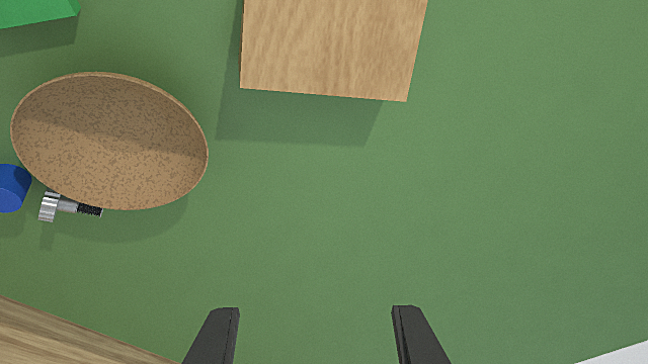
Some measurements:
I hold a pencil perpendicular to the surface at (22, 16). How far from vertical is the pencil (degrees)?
0
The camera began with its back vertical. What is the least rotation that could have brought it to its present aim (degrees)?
43
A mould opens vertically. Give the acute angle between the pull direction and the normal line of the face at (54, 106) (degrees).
41
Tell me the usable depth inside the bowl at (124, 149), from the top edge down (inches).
1.5
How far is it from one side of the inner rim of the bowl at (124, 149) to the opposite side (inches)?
5.3
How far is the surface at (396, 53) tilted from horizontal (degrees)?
21
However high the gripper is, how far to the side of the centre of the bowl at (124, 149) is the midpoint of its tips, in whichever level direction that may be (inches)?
6.2
